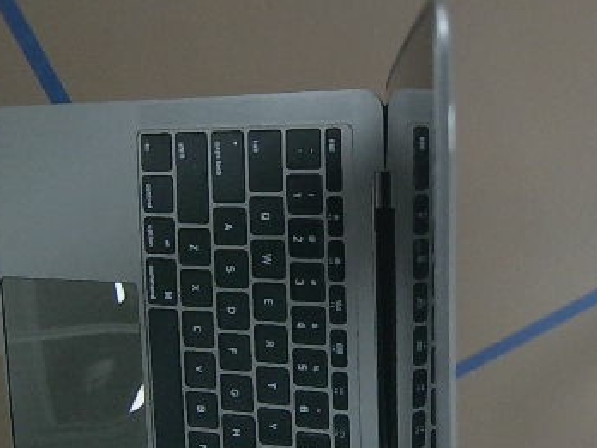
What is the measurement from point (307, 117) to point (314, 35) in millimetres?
197

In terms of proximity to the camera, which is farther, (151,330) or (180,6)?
(180,6)

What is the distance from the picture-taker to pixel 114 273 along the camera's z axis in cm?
34.0

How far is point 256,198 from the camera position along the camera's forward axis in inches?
12.12

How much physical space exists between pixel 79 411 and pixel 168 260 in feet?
0.280

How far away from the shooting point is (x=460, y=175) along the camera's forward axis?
501mm

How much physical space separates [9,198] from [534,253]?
322 mm

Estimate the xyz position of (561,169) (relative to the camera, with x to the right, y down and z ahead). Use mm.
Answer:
(173, -36, 510)

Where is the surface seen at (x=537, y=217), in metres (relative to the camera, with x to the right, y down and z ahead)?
(0.157, -0.005, 0.512)

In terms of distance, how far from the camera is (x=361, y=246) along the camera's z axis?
0.291 metres

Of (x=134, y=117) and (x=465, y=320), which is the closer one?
(x=134, y=117)

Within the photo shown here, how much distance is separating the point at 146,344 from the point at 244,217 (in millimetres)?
72

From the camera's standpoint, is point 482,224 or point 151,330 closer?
point 151,330

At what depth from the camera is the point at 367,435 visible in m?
0.296

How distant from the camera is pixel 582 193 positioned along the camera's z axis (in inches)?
20.23

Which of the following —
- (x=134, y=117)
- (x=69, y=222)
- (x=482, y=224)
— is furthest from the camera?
(x=482, y=224)

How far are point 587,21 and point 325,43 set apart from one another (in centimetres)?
17.2

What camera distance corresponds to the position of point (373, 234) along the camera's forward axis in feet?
0.946

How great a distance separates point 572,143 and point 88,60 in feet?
0.989

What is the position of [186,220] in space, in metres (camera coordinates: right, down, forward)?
(-0.044, -0.001, 0.322)

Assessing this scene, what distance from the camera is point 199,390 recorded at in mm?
328

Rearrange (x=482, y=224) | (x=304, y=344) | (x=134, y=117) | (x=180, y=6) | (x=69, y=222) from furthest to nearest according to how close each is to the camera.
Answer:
(x=482, y=224) → (x=180, y=6) → (x=69, y=222) → (x=134, y=117) → (x=304, y=344)

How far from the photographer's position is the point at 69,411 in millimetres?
360
